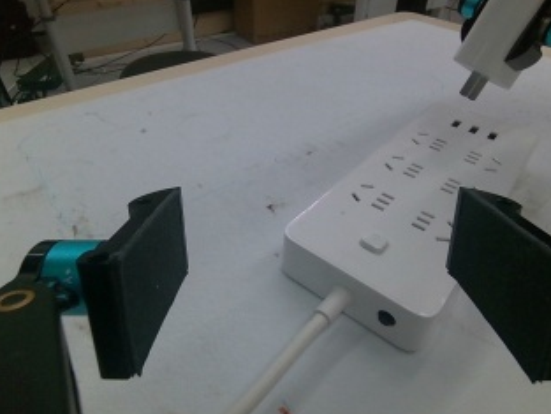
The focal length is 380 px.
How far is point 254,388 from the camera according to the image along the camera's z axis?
0.16 metres

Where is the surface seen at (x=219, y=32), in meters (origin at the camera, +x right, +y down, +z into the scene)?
(-0.373, -1.159, 2.545)

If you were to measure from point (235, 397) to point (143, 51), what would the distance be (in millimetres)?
2401

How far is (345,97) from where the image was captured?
1.308ft

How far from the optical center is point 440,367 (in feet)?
0.58

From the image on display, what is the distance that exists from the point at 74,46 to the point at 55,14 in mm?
129

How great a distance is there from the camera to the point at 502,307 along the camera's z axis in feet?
0.28

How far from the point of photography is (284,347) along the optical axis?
185mm

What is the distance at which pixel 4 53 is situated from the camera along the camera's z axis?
6.938ft

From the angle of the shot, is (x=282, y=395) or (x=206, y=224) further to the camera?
(x=206, y=224)

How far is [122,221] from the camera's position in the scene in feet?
0.83

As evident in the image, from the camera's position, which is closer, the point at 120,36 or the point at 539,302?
the point at 539,302

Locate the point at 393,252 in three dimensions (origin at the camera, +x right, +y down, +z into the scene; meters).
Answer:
(0.060, 0.023, 0.192)

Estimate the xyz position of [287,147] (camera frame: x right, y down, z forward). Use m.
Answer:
(0.011, -0.051, 0.324)

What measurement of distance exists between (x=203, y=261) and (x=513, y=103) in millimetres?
365

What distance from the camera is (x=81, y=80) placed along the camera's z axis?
196.2cm

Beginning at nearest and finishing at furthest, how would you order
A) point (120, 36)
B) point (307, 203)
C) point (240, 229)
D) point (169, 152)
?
point (240, 229) → point (307, 203) → point (169, 152) → point (120, 36)

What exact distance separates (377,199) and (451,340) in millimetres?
85

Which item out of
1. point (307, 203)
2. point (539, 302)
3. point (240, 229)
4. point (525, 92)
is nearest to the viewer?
point (539, 302)

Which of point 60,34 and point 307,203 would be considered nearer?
point 307,203

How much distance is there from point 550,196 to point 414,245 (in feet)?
0.51

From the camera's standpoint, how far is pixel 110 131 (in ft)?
1.12

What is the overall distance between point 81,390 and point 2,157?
8.92 inches
